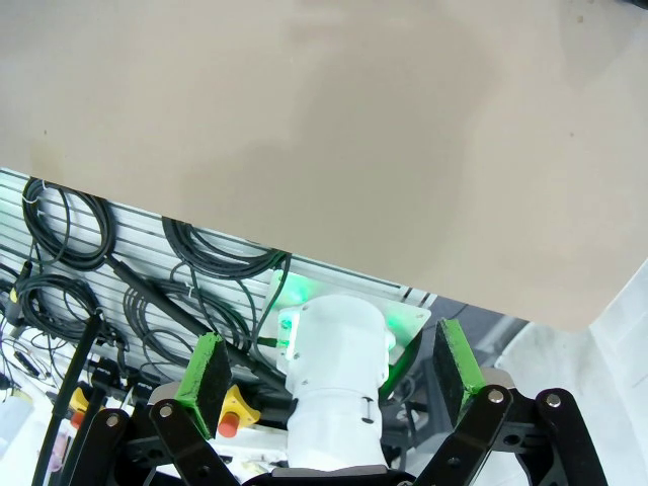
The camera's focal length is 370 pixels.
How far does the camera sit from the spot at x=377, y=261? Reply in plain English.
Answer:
The spot at x=377, y=261 has a depth from the camera of 300 millimetres.
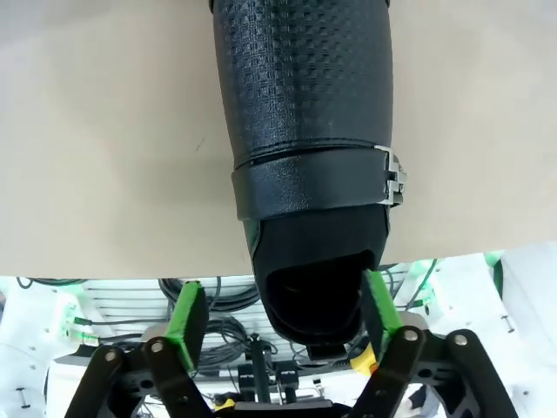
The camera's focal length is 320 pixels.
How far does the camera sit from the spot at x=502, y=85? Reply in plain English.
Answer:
The spot at x=502, y=85 has a depth from the camera of 156 millimetres.
